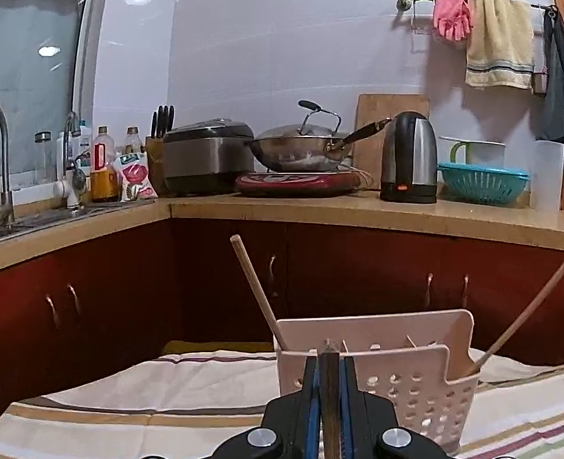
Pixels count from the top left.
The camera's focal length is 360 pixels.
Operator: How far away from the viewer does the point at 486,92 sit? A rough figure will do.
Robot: Looks like 102 cm.
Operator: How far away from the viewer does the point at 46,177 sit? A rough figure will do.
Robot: Looks like 114 cm.
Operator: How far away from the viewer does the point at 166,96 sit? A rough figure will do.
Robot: Looks like 163 cm.
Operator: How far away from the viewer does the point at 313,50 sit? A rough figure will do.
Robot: Looks like 128 cm.
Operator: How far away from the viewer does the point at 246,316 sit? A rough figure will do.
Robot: Looks like 91 cm.
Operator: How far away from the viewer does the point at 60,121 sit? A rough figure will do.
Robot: Looks like 127 cm.
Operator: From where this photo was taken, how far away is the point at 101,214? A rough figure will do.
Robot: Estimated at 77 cm.
